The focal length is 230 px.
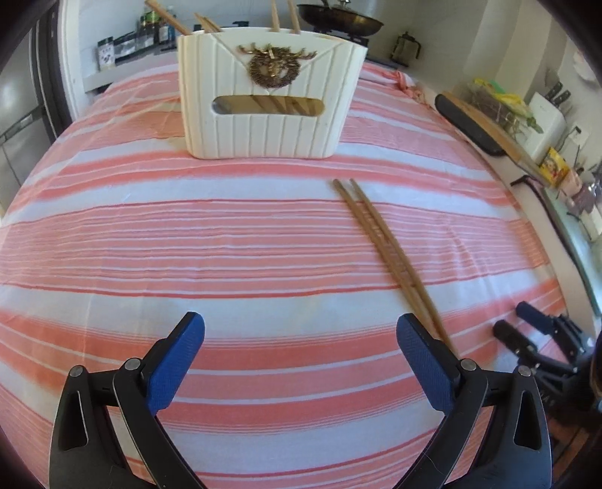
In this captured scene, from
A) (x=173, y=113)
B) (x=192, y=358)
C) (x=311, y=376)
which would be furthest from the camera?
(x=173, y=113)

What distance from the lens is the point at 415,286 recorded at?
0.519ft

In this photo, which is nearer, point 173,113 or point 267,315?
point 267,315

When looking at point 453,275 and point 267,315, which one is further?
point 453,275

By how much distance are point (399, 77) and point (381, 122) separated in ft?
1.14

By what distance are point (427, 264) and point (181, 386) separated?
197 millimetres

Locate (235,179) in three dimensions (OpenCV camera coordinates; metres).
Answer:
(-0.055, -0.059, 0.189)

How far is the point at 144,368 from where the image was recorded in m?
0.06

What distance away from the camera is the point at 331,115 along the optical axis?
18.4 cm

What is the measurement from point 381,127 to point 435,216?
178 mm

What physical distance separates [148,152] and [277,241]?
182 millimetres

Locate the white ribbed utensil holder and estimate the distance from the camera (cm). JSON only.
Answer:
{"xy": [269, 94], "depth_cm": 15.9}

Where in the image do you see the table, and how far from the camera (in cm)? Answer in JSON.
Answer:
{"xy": [113, 245], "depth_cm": 13.6}

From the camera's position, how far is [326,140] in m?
0.21

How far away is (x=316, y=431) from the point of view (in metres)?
0.10

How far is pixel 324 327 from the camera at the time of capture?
0.13 meters

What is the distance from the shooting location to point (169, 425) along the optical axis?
84mm

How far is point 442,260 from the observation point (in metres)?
0.18

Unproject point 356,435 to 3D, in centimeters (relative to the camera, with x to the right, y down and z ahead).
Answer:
(3.3, 10.5, 9.7)
